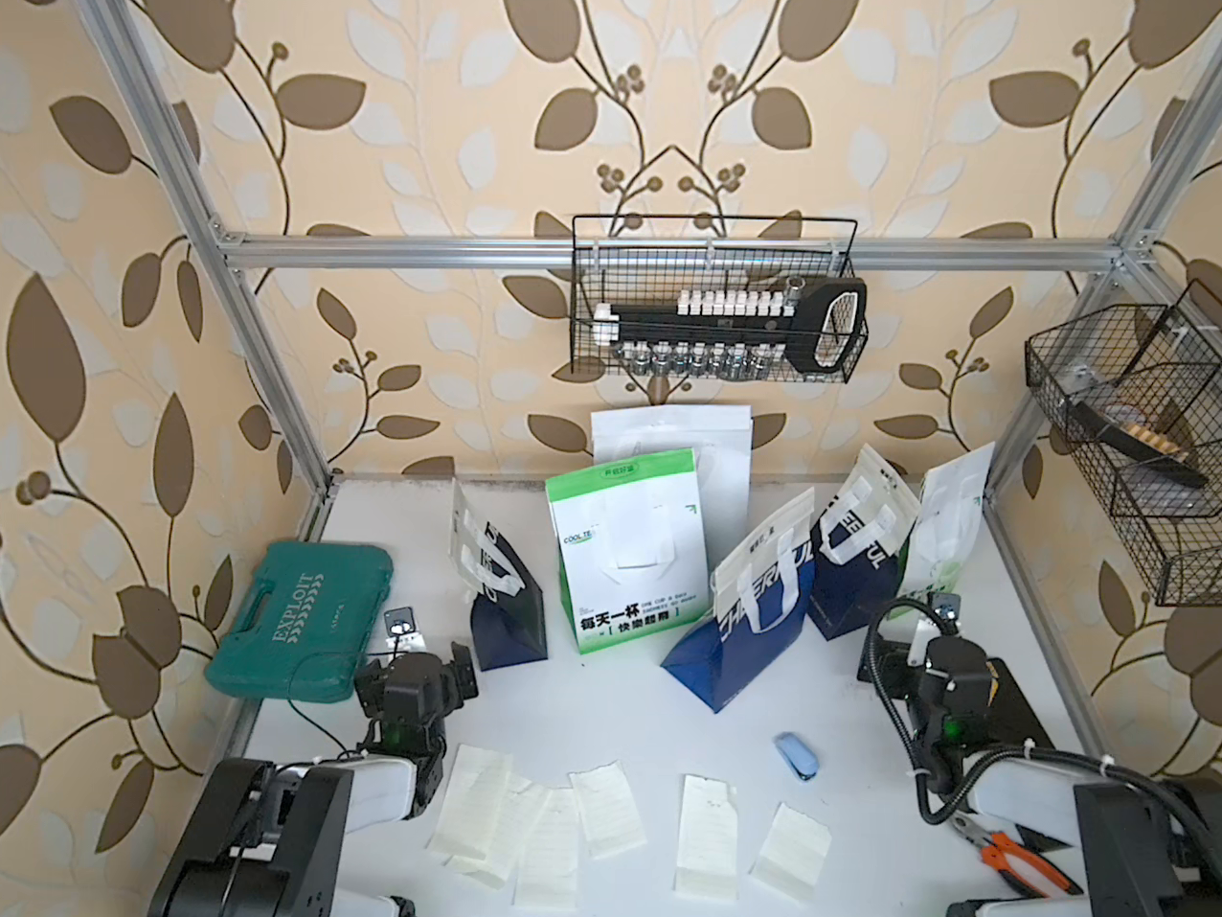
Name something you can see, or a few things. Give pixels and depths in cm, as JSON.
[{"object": "object in right basket", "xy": [1129, 430], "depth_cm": 76.0}]
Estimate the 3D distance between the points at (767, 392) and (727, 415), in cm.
18.1
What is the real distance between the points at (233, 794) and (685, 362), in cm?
68.0
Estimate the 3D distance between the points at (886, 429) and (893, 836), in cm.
65.5
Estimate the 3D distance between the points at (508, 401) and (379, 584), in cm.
35.5
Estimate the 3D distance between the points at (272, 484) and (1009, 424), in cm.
121.3
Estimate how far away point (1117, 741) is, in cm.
96.2
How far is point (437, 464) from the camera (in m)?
1.258
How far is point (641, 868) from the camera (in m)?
0.834
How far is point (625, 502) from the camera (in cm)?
90.7
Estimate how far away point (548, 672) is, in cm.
101.2
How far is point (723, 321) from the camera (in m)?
0.854
